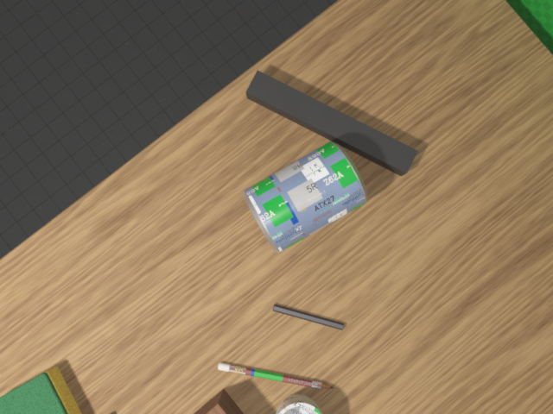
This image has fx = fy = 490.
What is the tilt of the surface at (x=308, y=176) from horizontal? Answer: about 21 deg
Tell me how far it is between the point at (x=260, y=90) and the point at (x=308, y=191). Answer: about 13.5 cm
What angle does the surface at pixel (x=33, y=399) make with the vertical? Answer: about 90 deg
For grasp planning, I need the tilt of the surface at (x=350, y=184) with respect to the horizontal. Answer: about 21 deg
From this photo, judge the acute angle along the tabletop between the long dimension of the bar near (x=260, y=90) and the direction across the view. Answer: about 27 deg
